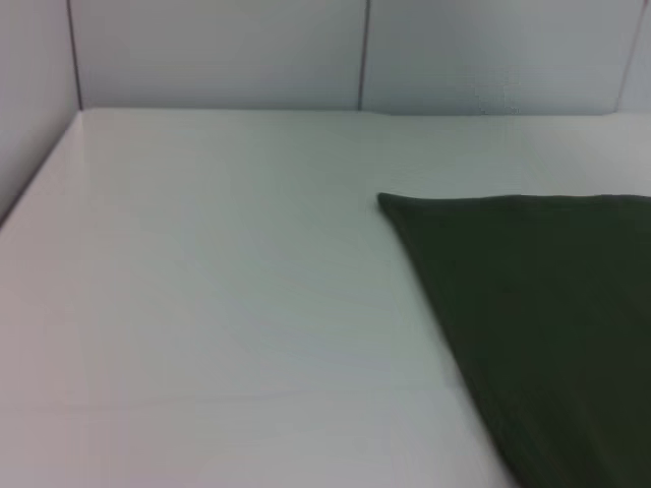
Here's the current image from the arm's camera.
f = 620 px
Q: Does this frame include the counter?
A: Yes
